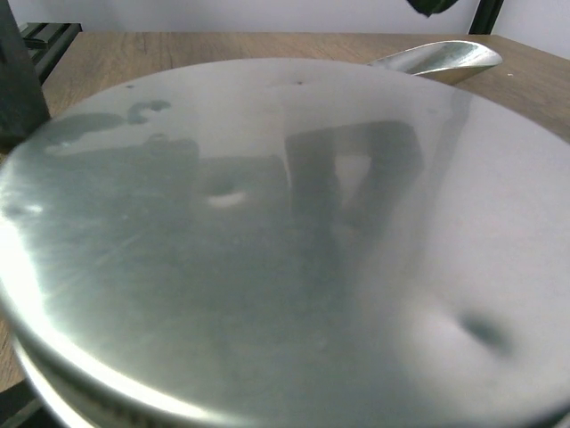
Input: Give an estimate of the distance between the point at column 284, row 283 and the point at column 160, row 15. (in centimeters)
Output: 61.1 centimeters
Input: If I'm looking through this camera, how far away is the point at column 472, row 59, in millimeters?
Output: Approximately 265 millimeters.
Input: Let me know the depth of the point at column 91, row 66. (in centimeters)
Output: The depth is 37.3 centimeters.
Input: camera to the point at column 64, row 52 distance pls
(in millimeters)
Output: About 425 millimeters.
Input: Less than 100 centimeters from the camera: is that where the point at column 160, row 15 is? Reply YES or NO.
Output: YES
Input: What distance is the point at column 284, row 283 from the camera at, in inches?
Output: Around 1.9 inches.
